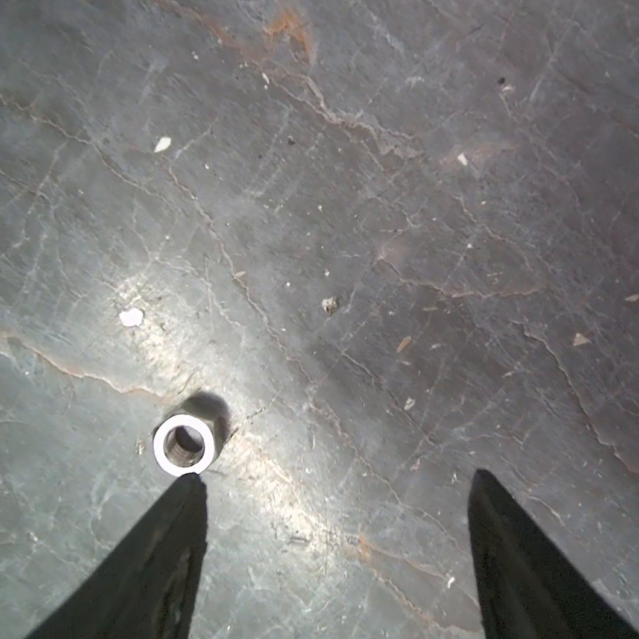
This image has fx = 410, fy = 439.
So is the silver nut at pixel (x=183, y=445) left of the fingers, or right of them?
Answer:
Left!
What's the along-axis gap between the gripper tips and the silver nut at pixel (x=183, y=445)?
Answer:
Around 4.6 cm to go.
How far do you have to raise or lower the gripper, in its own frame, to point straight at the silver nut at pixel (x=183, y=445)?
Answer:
Move 3.4 cm down.
